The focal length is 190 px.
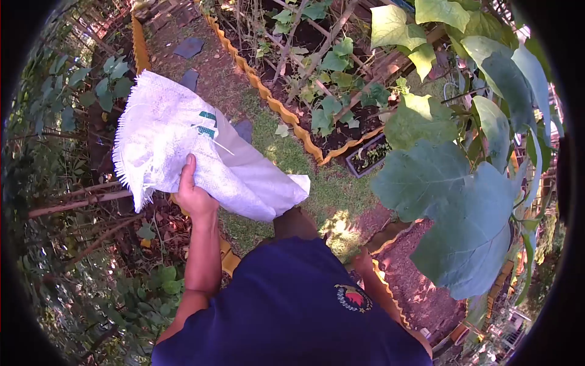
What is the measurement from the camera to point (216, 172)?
316 mm

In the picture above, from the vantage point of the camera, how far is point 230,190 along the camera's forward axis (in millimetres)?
339

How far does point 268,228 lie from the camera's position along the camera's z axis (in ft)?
4.751

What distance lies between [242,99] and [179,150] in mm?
1402

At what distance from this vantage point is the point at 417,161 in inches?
10.37

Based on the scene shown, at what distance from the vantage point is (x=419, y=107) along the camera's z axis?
1.153 ft

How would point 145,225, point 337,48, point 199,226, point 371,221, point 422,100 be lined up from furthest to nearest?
point 371,221 → point 145,225 → point 337,48 → point 422,100 → point 199,226

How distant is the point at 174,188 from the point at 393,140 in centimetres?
52.8

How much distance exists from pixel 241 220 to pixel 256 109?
0.913 metres

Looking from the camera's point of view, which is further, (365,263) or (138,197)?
(365,263)

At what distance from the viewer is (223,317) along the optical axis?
207mm

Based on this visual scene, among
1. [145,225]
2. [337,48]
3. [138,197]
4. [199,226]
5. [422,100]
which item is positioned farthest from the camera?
[145,225]

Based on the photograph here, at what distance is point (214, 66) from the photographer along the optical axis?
149.8cm

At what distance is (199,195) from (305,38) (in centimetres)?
181.4

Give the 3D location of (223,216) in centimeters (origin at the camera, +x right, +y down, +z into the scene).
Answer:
(-51.4, 30.2, 145.3)

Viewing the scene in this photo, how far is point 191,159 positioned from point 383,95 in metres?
0.559

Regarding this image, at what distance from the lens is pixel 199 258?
1.033 feet

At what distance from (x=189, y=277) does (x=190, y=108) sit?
1.104 ft

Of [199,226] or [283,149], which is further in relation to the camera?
[283,149]

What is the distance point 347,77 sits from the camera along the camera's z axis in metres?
0.713

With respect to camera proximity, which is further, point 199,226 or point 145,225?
point 145,225

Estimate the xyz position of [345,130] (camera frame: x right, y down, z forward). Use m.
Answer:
(0.446, -0.368, 1.328)

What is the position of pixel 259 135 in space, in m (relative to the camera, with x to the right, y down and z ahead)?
(-0.214, -0.356, 1.477)
